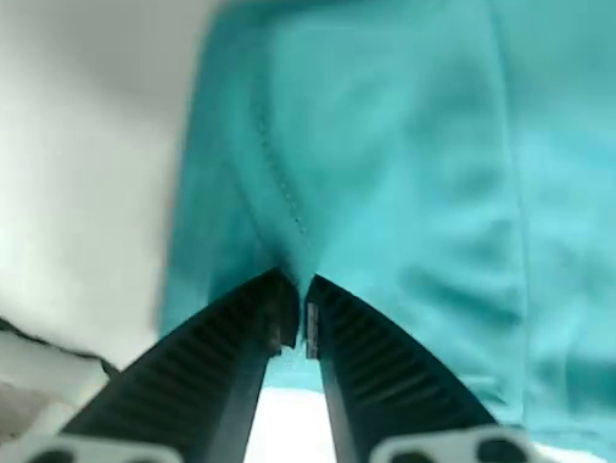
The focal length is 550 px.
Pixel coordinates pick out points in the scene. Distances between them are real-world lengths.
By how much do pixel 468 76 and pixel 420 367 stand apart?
6.3 centimetres

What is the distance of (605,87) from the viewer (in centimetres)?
11.5

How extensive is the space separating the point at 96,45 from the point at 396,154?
0.076 meters

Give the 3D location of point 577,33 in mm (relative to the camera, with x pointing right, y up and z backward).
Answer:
(55, 41, -110)

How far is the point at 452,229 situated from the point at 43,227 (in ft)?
0.391

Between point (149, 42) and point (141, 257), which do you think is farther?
point (141, 257)

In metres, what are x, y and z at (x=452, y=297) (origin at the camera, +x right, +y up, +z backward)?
(0.040, -0.018, -0.151)

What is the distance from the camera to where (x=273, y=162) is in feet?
0.452

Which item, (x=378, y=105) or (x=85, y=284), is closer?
(x=378, y=105)

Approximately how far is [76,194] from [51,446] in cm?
9.6

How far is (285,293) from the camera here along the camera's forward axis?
0.127 m

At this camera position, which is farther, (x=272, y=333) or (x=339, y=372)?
(x=272, y=333)

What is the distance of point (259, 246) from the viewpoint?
0.499ft

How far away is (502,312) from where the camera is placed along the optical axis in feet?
0.498

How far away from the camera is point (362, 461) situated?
0.079m

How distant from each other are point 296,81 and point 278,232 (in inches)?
1.68

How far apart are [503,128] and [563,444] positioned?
4.50 inches

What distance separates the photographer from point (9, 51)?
0.450ft

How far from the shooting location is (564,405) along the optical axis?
166mm

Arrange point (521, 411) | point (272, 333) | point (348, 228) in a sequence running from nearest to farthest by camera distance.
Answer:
point (272, 333) → point (348, 228) → point (521, 411)

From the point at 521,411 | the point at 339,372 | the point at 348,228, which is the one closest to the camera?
the point at 339,372

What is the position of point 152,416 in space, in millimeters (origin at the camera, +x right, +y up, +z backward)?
(-24, -29, -88)

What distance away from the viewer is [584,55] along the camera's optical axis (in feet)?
0.367
